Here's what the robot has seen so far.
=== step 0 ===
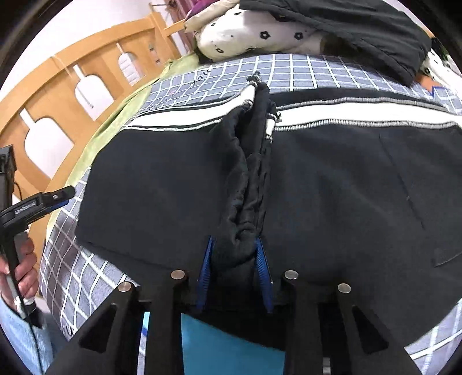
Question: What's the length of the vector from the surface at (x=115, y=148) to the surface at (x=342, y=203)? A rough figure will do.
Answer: about 292 millimeters

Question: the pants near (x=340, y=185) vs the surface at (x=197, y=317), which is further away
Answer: the pants near (x=340, y=185)

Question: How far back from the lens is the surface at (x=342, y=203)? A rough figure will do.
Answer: about 120 millimeters

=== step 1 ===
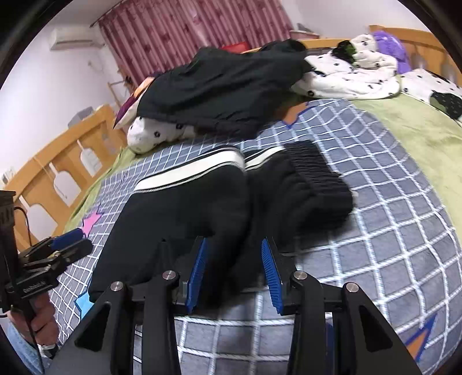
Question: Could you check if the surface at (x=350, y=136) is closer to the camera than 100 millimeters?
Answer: no

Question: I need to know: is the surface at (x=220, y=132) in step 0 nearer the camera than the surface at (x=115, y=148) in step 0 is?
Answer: yes

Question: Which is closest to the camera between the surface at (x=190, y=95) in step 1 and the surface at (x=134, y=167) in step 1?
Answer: the surface at (x=190, y=95) in step 1

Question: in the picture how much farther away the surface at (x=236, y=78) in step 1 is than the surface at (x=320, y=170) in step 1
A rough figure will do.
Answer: about 211 millimeters

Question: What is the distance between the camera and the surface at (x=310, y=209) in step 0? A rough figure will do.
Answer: about 127 millimeters

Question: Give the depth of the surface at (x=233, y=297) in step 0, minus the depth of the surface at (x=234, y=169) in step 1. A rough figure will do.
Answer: -139 millimeters

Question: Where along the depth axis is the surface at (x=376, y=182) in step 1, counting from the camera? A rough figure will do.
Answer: about 201 millimeters

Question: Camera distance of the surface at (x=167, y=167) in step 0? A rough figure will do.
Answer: about 185 millimeters

